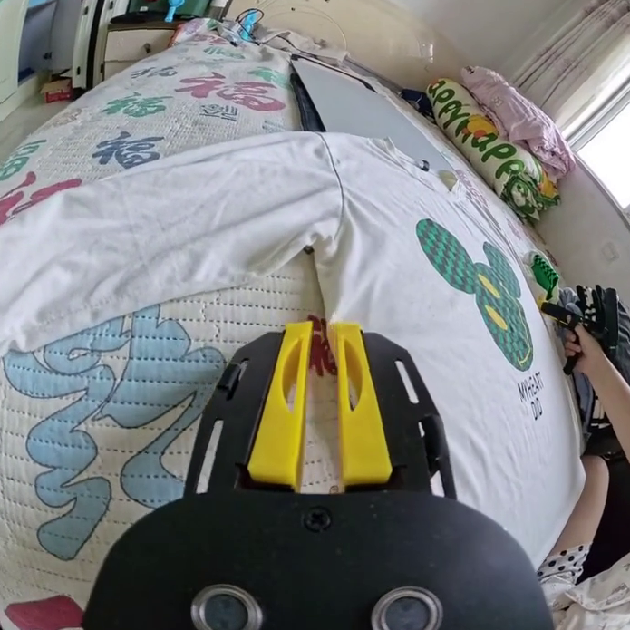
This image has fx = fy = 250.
Operator: Range to the white long sleeve shirt at (393, 238)? (Unit: centimetres)
Robot: Somewhere near 42.0 cm.
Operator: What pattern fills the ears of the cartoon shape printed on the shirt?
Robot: A green and dark checkered pattern
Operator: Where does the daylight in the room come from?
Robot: The window on the right
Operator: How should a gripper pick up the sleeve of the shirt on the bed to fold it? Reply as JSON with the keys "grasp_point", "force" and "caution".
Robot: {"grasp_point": "the edge of the sleeve near the cuff", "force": "gentle but firm enough that the fabric does not slip", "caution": "avoid pinching the bedspread underneath along with the sleeve"}
Operator: Could you tell me how far apart the surface at (346, 92) and the white long sleeve shirt at (393, 238) really are? (Unit: centimetres)
Robot: Estimated: 112.0 cm.
